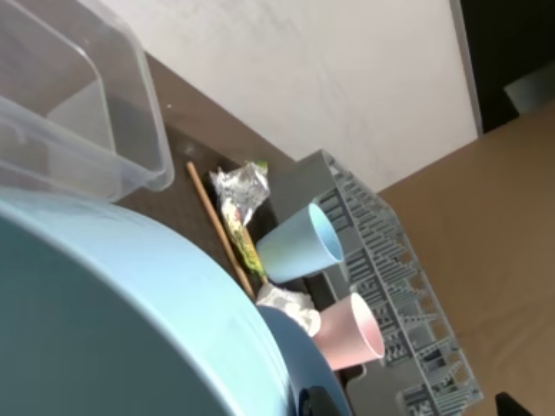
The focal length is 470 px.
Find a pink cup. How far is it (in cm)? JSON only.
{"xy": [349, 338], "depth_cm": 48.3}
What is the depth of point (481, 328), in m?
1.081
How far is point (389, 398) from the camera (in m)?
0.588
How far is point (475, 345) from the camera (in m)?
1.082
